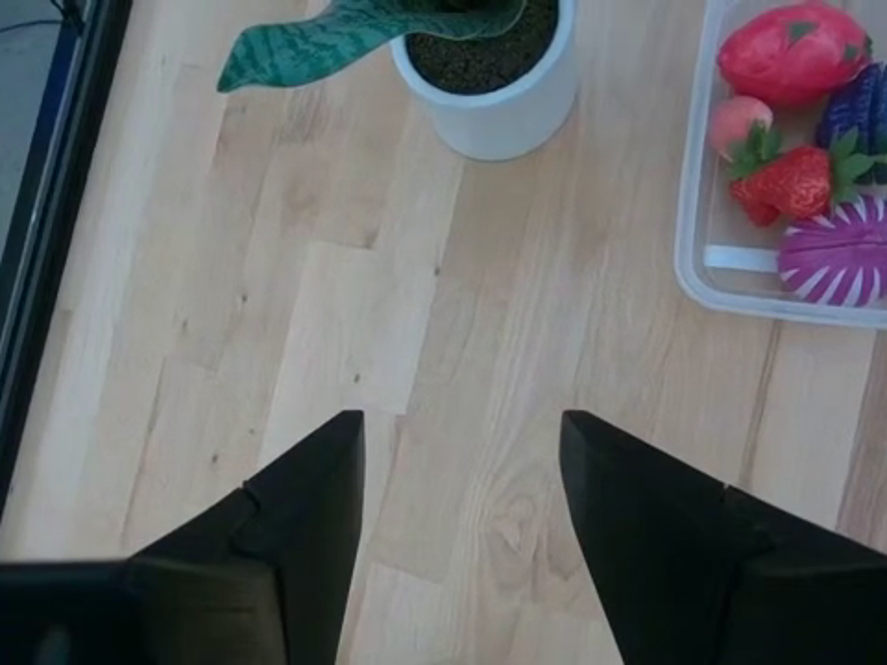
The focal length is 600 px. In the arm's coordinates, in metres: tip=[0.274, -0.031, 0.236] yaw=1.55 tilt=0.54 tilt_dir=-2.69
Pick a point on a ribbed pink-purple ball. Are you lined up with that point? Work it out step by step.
Ribbed pink-purple ball: pixel (845, 257)
Going straight down, the gripper lands at: (545, 423)
Error right in the picture ≈ 0.141 m
Error up in the picture ≈ 0.077 m
Picture right, in the arm's axes = (cos(yaw), sin(yaw)) = (cos(1.55), sin(1.55)) = (0.021, 1.000)
Picture up, in the arm's axes = (-sin(yaw), cos(yaw)) = (-1.000, 0.021)
Move = error right × picture right + error up × picture up = 0.141 × (0.021, 1.000) + 0.077 × (-1.000, 0.021) = (-0.074, 0.143) m
Target = tip + move = (0.274, -0.031) + (-0.074, 0.143) = (0.200, 0.112) m
Distance to move = √((-0.074)² + 0.143²) = 0.161 m
Lined up (within 0.02 m)? 0.161 ≥ 0.02, so no
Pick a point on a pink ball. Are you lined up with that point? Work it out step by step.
Pink ball: pixel (738, 111)
Going straight down, the gripper lands at: (545, 423)
Error right in the picture ≈ 0.105 m
Error up in the picture ≈ 0.160 m
Picture right, in the arm's axes = (cos(yaw), sin(yaw)) = (cos(1.55), sin(1.55)) = (0.021, 1.000)
Picture up, in the arm's axes = (-sin(yaw), cos(yaw)) = (-1.000, 0.021)
Move = error right × picture right + error up × picture up = 0.105 × (0.021, 1.000) + 0.160 × (-1.000, 0.021) = (-0.158, 0.108) m
Target = tip + move = (0.274, -0.031) + (-0.158, 0.108) = (0.116, 0.077) m
Distance to move = √((-0.158)² + 0.108²) = 0.191 m
Lined up (within 0.02 m)? 0.191 ≥ 0.02, so no
